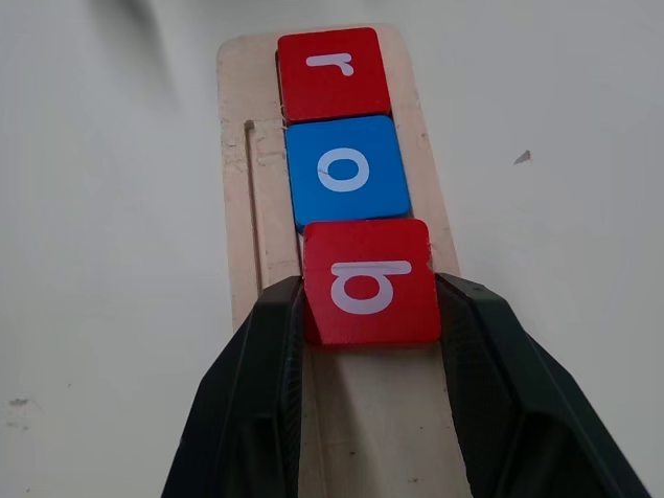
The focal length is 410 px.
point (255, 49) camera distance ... 130mm
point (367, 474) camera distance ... 96mm
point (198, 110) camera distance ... 129mm
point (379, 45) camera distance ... 123mm
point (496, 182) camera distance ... 126mm
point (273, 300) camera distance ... 82mm
